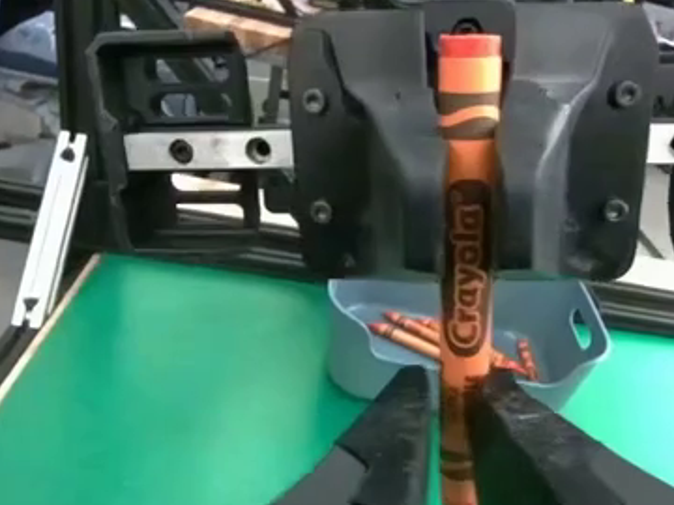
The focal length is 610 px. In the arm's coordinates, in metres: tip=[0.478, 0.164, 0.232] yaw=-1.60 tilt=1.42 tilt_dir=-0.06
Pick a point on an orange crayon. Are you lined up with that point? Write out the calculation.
Orange crayon: pixel (461, 245)
Going straight down, the gripper lands at: (459, 400)
Offset right in the picture ≈ -0.006 m
Offset up in the picture ≈ 0.002 m
Picture right, in the arm's axes = (cos(yaw), sin(yaw)) = (cos(-1.60), sin(-1.60)) = (-0.029, -1.000)
Picture up, in the arm's axes = (-sin(yaw), cos(yaw)) = (1.000, -0.029)
Move = offset right × picture right + offset up × picture up = -0.006 × (-0.029, -1.000) + 0.002 × (1.000, -0.029) = (0.002, 0.006) m
Target = tip + move = (0.478, 0.164) + (0.002, 0.006) = (0.480, 0.170) m
Distance to move = √(0.002² + 0.006²) = 0.006 m
Lined up (within 0.02 m)? 0.006 < 0.02, so yes
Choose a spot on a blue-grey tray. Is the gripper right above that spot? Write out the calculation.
Blue-grey tray: pixel (367, 361)
Going straight down, the gripper lands at: (459, 400)
Offset right in the picture ≈ 0.000 m
Offset up in the picture ≈ 0.250 m
Picture right, in the arm's axes = (cos(yaw), sin(yaw)) = (cos(-1.60), sin(-1.60)) = (-0.029, -1.000)
Picture up, in the arm's axes = (-sin(yaw), cos(yaw)) = (1.000, -0.029)
Move = offset right × picture right + offset up × picture up = 0.000 × (-0.029, -1.000) + 0.250 × (1.000, -0.029) = (0.250, -0.007) m
Target = tip + move = (0.478, 0.164) + (0.250, -0.007) = (0.728, 0.157) m
Distance to move = √(0.250² + (-0.007)²) = 0.250 m
Lined up (within 0.02 m)? 0.250 ≥ 0.02, so no
